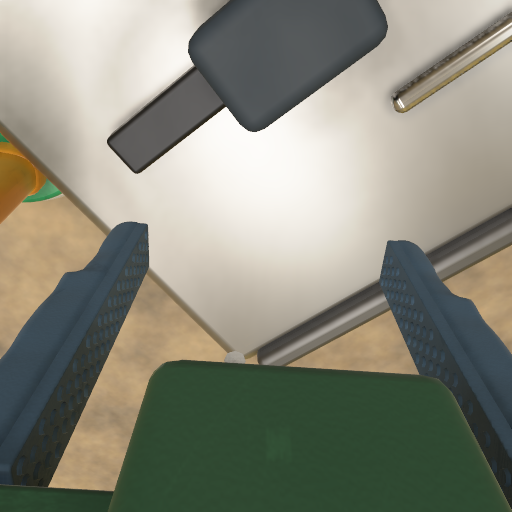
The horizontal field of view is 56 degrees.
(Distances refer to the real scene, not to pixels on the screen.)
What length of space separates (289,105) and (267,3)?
0.049 metres

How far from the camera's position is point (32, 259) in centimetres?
128.8

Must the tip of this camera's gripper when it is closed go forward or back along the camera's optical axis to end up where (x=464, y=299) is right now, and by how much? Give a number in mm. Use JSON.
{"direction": "back", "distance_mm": 38}

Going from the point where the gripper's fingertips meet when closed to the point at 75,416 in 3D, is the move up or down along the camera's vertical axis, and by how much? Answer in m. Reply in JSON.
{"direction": "down", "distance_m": 0.034}

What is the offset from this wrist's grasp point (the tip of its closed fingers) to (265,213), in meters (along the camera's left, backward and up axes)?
(-0.003, -0.187, 0.030)

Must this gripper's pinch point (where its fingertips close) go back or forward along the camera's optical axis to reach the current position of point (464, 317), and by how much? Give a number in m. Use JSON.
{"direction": "back", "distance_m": 0.046}

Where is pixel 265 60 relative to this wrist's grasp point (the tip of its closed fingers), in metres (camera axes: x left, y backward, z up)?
(-0.001, -0.070, 0.095)

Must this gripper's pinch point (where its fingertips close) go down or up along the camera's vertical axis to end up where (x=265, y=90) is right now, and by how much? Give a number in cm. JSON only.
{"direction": "up", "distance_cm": 8.3}

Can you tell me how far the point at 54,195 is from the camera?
97.7 cm

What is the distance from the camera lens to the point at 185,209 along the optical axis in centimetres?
35.4

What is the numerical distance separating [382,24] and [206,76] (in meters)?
0.089

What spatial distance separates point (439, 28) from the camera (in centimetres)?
29.2

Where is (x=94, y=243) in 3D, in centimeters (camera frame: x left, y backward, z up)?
(42.0, -126.2, 3.3)

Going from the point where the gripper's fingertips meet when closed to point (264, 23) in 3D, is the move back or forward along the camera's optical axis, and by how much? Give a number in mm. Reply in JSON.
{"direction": "forward", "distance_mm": 62}

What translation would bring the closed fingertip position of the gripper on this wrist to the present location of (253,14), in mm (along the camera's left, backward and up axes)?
(5, -60, 113)

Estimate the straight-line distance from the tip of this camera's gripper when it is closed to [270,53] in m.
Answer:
0.120

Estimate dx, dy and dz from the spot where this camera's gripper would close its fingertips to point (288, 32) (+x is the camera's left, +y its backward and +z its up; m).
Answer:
(-0.012, -0.064, 0.106)

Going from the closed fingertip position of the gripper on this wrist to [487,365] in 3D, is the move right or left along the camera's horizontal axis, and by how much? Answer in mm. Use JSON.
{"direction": "right", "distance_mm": 46}

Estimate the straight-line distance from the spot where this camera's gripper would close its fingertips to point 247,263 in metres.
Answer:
0.210

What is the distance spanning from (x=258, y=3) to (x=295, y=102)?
0.164 ft
